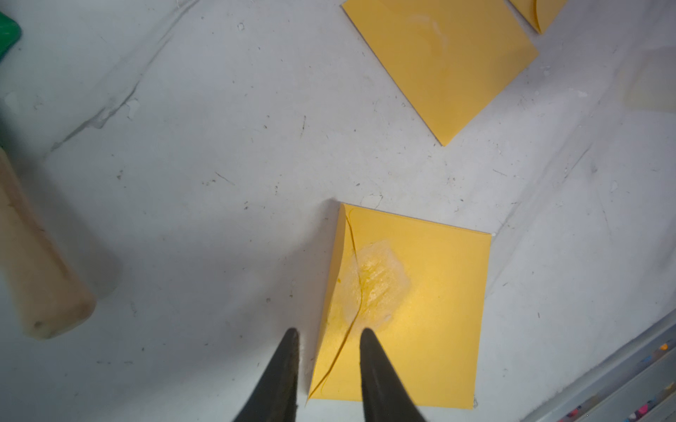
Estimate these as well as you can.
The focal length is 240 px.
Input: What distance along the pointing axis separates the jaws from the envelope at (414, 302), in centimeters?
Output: 4.8 centimeters.
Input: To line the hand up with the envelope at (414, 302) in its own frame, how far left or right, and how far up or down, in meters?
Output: Right by 0.053 meters and down by 0.032 meters.
